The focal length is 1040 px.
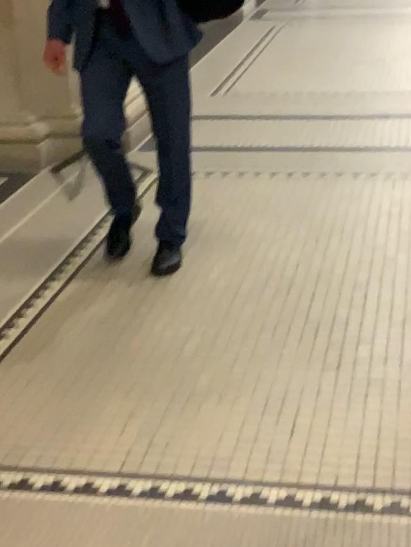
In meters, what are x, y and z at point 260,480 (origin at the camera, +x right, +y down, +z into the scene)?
(0.13, 0.50, 2.51)

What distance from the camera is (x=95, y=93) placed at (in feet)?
11.8

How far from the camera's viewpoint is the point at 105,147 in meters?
3.72

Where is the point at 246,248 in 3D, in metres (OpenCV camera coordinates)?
(0.15, -0.09, 3.92)

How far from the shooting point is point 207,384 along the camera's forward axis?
9.70 feet

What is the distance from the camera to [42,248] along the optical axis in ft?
13.2

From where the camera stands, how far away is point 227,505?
243 centimetres

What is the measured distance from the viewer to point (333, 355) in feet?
10.1

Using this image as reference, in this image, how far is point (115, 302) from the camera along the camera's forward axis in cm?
353

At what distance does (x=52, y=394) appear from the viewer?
9.71 ft

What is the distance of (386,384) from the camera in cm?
291

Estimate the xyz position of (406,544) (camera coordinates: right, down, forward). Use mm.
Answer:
(433, 585, 2245)
